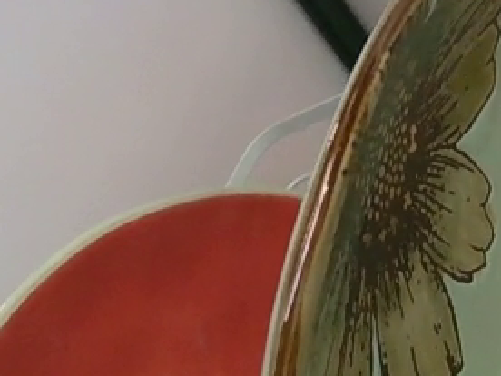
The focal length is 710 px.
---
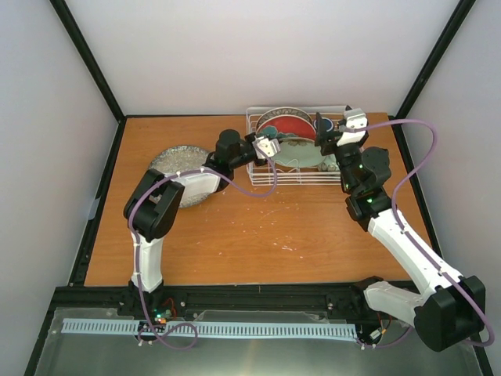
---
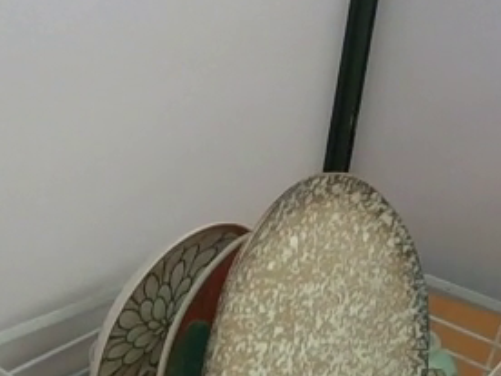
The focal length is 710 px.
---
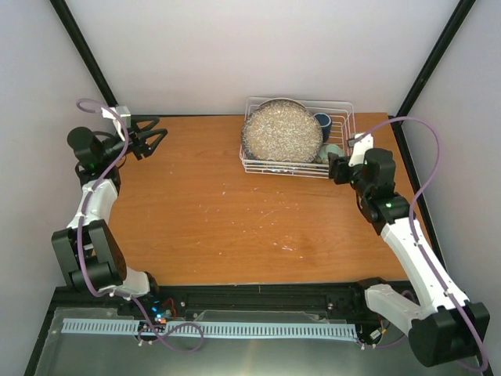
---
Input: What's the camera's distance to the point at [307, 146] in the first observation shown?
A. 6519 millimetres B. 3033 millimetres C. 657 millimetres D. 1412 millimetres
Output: C.
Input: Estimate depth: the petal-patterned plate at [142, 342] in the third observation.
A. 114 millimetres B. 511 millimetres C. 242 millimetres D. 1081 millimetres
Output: B.
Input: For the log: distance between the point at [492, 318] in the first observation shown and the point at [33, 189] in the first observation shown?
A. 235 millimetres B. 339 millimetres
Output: B.
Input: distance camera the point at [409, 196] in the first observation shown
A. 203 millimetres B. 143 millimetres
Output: B.
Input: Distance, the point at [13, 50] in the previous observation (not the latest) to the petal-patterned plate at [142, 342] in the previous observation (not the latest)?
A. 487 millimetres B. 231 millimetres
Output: B.
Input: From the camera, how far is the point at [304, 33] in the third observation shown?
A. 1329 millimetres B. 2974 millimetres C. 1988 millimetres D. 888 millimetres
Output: D.
